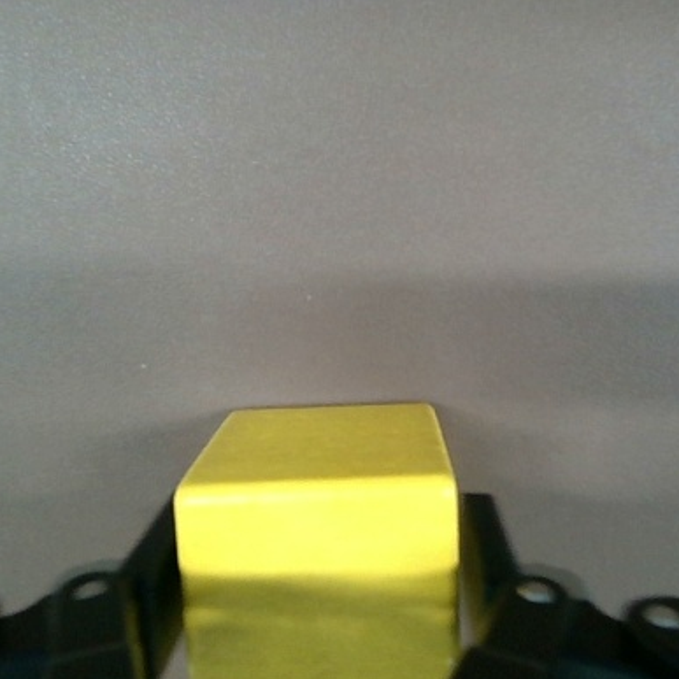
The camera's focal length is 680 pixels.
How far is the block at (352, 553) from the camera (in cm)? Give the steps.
Actual size ~ 4.9 cm
Endpoints: (177, 558), (460, 550)
Apparent size = sqrt((460 - 177)**2 + (558 - 550)**2) = 283 px
Depth = focal length * actual size / apparent size = 680 * 4.9 / 283 = 11.8 cm
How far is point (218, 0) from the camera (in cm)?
15.5
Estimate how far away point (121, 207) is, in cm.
15.9
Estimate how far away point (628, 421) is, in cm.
16.6
